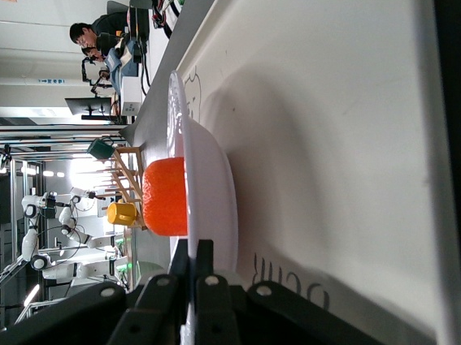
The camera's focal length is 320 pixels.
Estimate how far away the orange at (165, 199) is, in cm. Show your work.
Real size ≈ 6.0 cm
Edge pixels: (165, 159), (165, 235)
Apparent size = 235 - 159 = 76 px
Distance from the camera = focal length * real size / apparent size = 320 * 6.0 / 76 = 25.3 cm
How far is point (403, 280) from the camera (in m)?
0.096
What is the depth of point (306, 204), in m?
0.147
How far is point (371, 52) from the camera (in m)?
0.107
